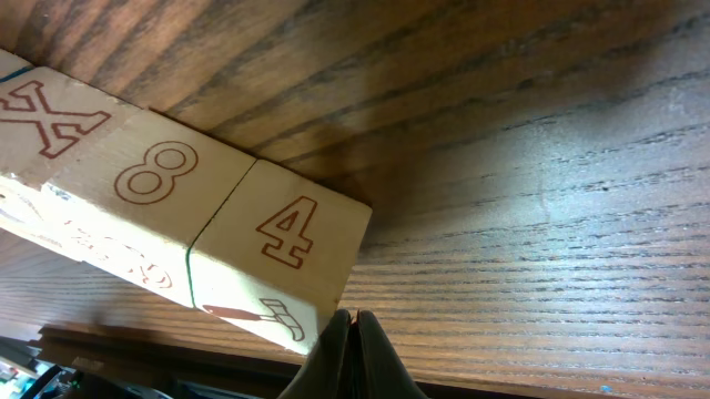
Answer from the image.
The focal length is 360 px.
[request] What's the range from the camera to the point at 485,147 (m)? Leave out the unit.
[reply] 0.068
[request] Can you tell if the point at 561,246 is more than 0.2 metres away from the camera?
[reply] No
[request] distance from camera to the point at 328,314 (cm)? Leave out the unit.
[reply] 7.3
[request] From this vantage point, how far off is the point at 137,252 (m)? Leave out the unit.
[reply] 0.080
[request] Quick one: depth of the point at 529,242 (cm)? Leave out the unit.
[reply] 8.1
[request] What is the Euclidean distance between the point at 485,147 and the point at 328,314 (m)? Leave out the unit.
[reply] 0.045
